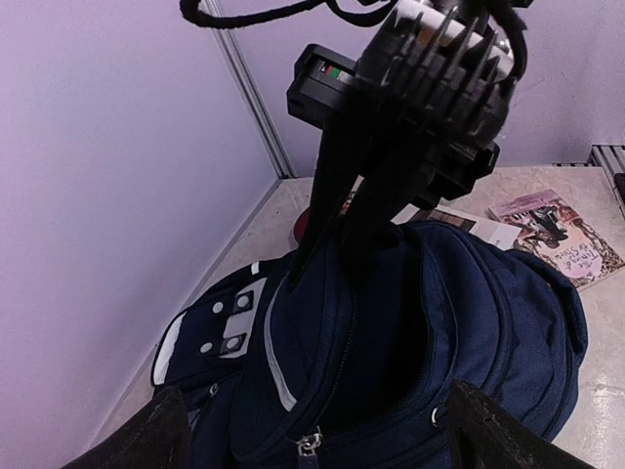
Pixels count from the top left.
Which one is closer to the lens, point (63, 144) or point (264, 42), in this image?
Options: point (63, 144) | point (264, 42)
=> point (63, 144)
